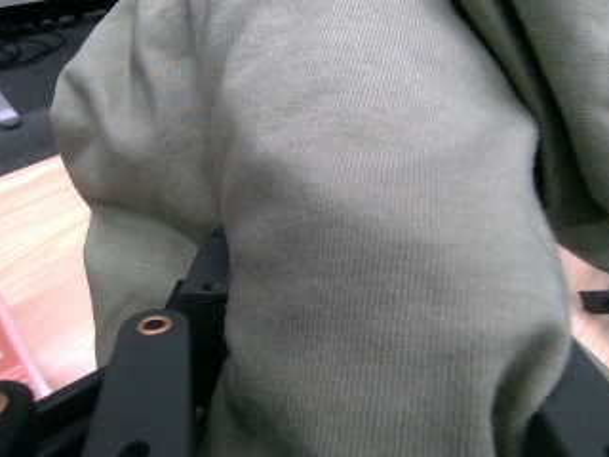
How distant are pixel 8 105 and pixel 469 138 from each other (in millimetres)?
1849

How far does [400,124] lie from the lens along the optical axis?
0.220 ft

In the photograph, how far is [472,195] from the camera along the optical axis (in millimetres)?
63

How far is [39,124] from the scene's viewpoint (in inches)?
57.80

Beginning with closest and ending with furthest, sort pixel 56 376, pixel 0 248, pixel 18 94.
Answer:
pixel 56 376 < pixel 0 248 < pixel 18 94

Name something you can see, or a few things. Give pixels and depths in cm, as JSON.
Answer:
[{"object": "ribbed green fabric", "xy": [372, 219], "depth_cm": 6.1}]

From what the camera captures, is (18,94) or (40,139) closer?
(40,139)

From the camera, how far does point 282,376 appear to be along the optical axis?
0.062 meters

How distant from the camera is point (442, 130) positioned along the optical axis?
0.067m

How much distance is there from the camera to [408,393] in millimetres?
57

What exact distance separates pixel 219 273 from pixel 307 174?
0.115 ft

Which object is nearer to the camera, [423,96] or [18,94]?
[423,96]

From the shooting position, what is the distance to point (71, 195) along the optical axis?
0.384 meters

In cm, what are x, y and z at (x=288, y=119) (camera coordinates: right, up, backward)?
(-0.3, 1.9, -7.0)

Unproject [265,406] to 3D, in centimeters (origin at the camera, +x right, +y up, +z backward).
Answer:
(-0.6, -2.7, -6.3)

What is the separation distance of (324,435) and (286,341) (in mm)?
14

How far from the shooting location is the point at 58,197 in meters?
0.381
